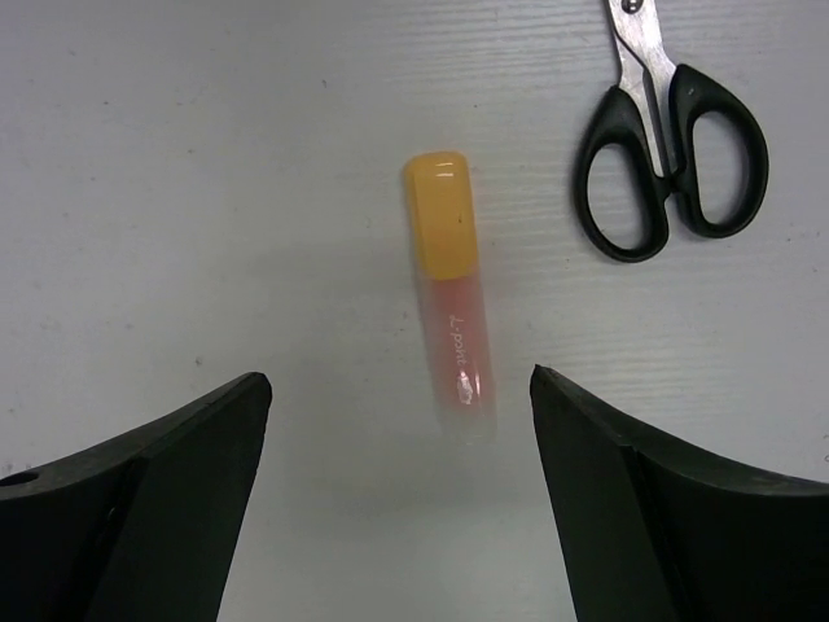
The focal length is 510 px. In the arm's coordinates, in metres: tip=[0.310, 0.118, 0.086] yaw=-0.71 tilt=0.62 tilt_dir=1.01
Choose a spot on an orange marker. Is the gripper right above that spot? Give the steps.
Orange marker: pixel (438, 188)
Where the gripper would land: (421, 321)
Offset right in the picture ≈ 0.008 m
Offset up in the picture ≈ 0.053 m
Picture right, in the arm's axes = (cos(yaw), sin(yaw)) = (cos(-0.71), sin(-0.71)) = (0.758, -0.652)
Picture up, in the arm's axes = (-sin(yaw), cos(yaw)) = (0.652, 0.758)
Move = offset right × picture right + offset up × picture up = 0.008 × (0.758, -0.652) + 0.053 × (0.652, 0.758) = (0.041, 0.035) m
Target = tip + move = (0.310, 0.118) + (0.041, 0.035) = (0.351, 0.153) m
Distance to move = √(0.041² + 0.035²) = 0.054 m
Lined up (within 0.02 m)? 0.054 ≥ 0.02, so no
